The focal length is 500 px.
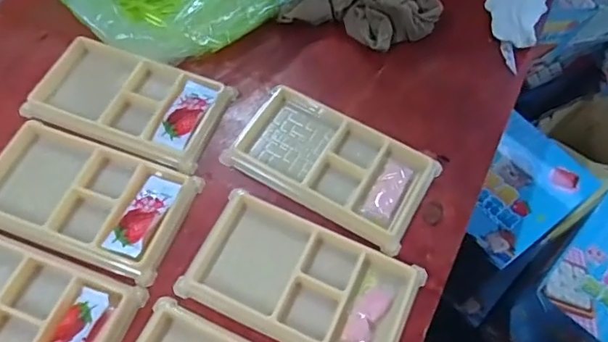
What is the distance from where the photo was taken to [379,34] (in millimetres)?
402

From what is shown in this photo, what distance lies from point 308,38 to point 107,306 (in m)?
0.258

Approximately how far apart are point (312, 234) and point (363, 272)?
0.041m

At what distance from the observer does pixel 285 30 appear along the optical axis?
1.389 ft

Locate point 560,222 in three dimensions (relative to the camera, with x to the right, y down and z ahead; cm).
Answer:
(26.7, 5.4, 52.0)

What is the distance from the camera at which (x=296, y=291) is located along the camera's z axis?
315 mm

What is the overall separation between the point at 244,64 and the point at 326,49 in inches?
2.70

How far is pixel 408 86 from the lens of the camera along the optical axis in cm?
40.1

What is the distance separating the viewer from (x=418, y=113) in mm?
389

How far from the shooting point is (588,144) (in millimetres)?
940

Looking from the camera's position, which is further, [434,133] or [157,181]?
[434,133]

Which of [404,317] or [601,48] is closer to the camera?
[404,317]

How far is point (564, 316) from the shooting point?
1.567ft

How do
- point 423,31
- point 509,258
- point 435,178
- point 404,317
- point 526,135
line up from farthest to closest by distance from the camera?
1. point 526,135
2. point 509,258
3. point 423,31
4. point 435,178
5. point 404,317

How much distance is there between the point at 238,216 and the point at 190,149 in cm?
6.1

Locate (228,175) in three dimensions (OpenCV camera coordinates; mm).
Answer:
(-53, 3, 354)

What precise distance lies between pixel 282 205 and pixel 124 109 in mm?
141

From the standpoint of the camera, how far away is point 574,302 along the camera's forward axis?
0.477m

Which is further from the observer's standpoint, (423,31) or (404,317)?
(423,31)

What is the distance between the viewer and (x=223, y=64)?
0.407 m

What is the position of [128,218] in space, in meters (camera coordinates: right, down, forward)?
(-0.114, 0.031, 0.323)

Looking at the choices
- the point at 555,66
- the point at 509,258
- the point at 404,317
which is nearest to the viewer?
the point at 404,317

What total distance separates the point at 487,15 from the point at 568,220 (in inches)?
9.36
